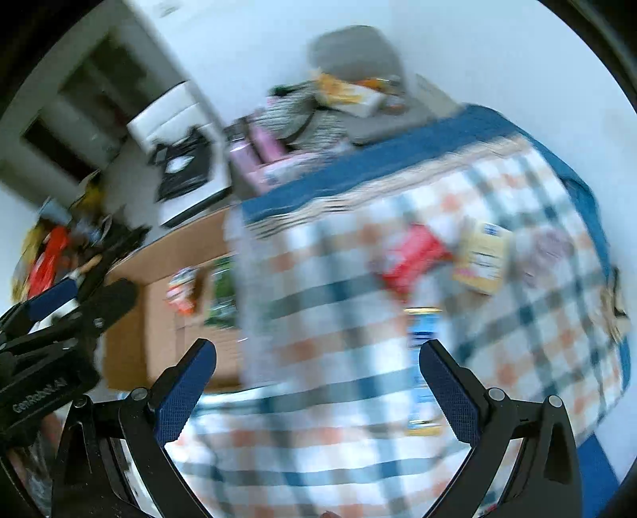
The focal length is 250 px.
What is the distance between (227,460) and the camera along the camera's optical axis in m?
0.28

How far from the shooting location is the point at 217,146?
3.505 feet

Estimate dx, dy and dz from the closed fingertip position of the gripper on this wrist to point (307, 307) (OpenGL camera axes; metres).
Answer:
(-0.015, -0.017, -0.222)

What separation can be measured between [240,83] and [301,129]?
43.6 centimetres

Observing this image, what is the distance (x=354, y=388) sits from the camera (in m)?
0.29

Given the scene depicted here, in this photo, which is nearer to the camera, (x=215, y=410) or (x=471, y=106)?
(x=215, y=410)

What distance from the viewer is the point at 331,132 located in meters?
0.91

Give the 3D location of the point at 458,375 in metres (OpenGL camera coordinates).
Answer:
(0.051, -0.038, -0.072)

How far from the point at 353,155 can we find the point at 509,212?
0.30m

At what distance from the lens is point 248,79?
2.842 ft

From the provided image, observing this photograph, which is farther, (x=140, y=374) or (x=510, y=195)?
(x=140, y=374)

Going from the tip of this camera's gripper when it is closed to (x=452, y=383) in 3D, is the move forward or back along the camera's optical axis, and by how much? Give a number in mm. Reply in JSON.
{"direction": "back", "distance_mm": 57}

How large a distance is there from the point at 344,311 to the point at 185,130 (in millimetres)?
1213

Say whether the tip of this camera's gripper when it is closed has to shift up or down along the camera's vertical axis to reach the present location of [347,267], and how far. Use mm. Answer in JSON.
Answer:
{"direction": "up", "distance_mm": 41}

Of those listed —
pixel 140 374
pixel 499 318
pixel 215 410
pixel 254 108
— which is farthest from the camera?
pixel 254 108

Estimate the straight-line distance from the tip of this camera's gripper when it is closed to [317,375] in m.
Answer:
0.21

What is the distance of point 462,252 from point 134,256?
21.18 inches

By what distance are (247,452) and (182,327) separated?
24.8cm

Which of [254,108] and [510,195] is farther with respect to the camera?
[254,108]

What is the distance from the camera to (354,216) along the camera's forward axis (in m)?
0.38

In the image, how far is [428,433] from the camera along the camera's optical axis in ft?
0.81

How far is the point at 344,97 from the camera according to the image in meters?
0.83

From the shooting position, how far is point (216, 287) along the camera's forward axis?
34.1 centimetres

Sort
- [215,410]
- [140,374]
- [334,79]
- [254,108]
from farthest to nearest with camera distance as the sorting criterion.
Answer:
[254,108], [334,79], [140,374], [215,410]

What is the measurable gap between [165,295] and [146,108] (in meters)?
1.05

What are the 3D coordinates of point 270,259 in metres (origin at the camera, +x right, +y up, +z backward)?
(-0.076, 0.018, -0.395)

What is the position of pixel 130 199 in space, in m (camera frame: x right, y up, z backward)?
(-2.022, 0.763, -2.009)
